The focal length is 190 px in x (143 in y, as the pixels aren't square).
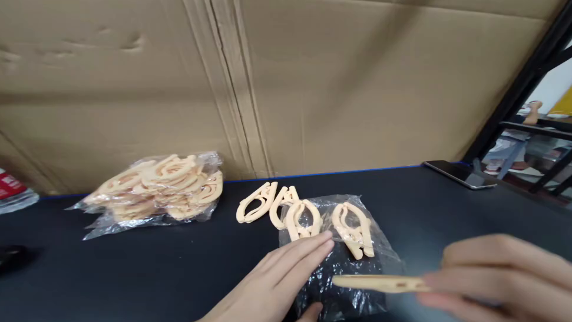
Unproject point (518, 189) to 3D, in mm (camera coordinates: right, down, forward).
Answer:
(567, 91, 362)

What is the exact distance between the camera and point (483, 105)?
400mm

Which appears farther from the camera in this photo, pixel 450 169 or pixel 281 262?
pixel 450 169

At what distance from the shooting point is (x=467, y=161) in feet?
1.646

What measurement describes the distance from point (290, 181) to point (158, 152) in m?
0.362

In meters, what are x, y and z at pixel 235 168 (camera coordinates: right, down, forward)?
(-0.115, 0.023, 0.477)

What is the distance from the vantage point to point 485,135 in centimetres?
44.3

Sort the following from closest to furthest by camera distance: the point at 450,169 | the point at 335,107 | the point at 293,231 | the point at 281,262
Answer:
the point at 281,262 < the point at 293,231 < the point at 335,107 < the point at 450,169

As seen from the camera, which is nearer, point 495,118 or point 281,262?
point 281,262

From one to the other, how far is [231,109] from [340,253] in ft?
1.262

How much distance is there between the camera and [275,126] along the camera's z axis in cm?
40.3

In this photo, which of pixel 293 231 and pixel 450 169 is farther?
pixel 450 169

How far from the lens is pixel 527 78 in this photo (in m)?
0.336

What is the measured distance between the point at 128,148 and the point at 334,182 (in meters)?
0.544

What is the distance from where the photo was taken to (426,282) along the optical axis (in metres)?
0.099

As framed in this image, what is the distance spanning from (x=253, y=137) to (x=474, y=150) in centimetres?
64.2

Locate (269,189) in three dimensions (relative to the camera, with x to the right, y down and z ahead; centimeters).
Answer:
(-3.3, 8.0, 41.1)

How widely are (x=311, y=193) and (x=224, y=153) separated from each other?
0.356 metres

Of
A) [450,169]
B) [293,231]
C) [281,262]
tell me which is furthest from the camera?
[450,169]

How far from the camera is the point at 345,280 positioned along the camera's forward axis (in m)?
0.165

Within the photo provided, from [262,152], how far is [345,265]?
32.3 centimetres

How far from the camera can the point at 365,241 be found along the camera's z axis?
25.5 centimetres

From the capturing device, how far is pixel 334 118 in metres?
0.403
